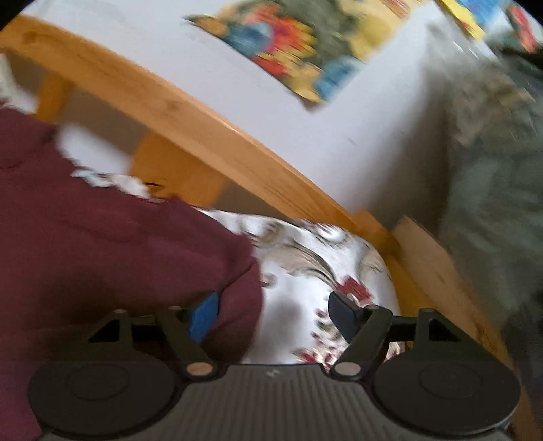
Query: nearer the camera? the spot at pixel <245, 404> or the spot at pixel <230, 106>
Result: The spot at pixel <245, 404>.
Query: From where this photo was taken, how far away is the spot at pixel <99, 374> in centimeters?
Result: 4.4 cm.
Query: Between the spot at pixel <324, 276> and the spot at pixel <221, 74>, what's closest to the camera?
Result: The spot at pixel <324, 276>.
